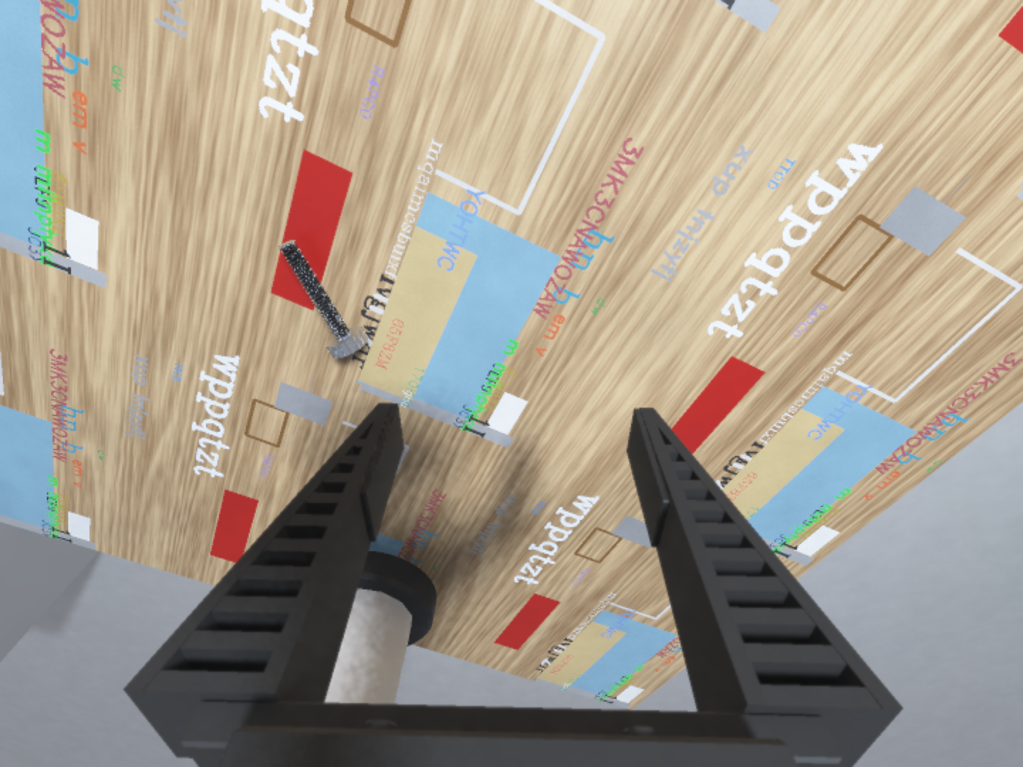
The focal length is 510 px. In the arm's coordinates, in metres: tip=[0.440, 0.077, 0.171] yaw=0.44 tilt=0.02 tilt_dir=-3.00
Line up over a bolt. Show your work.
Bolt: at (317, 291)
Where the gripper would land: (523, 277)
Offset right in the image ≈ -0.094 m
Offset up in the image ≈ -0.005 m
Image right, in the arm's axes = (cos(yaw), sin(yaw)) = (cos(0.44), sin(0.44)) = (0.905, 0.426)
Image up, in the arm's axes = (-sin(yaw), cos(yaw)) = (-0.426, 0.905)
Move = offset right · image right + offset up · image up = -0.094 · (0.905, 0.426) + (-0.005) · (-0.426, 0.905) = (-0.083, -0.045) m
Goal = tip + move = (0.440, 0.077) + (-0.083, -0.045) = (0.357, 0.032) m
Distance to move = √((-0.083)² + (-0.045)²) = 0.094 m
Lined up already (within 0.02 m)? 0.094 ≥ 0.02, so no
